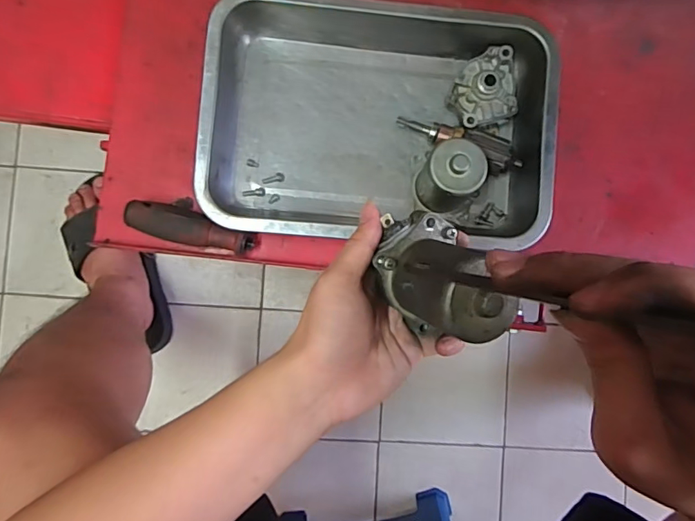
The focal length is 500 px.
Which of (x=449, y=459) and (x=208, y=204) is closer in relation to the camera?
(x=208, y=204)

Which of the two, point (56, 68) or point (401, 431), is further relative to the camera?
point (401, 431)

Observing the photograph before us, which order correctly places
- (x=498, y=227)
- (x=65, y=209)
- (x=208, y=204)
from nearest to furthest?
(x=208, y=204) → (x=498, y=227) → (x=65, y=209)

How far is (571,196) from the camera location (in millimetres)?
491

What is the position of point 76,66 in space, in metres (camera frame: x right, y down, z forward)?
(-0.260, -0.187, 0.492)

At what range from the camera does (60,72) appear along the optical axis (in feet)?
1.62

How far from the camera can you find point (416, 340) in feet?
1.11

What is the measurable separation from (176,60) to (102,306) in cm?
30.1

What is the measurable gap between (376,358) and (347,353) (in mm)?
37

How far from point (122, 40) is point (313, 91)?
7.24 inches

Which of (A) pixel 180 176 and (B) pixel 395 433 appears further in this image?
(B) pixel 395 433

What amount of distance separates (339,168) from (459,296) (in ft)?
0.84

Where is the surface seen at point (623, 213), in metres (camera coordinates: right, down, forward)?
(0.269, -0.046, 0.484)

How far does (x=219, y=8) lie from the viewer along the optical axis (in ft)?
1.42

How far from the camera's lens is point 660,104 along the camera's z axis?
1.612 ft

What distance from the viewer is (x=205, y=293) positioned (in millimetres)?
791

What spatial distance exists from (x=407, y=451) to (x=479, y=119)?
54.3 cm

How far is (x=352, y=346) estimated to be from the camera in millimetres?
291

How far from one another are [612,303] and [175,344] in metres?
0.71

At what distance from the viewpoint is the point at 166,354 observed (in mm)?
758

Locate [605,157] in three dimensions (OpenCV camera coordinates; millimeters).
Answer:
(252, -101, 487)

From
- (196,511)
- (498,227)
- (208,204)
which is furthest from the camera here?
(498,227)

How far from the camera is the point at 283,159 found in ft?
1.56
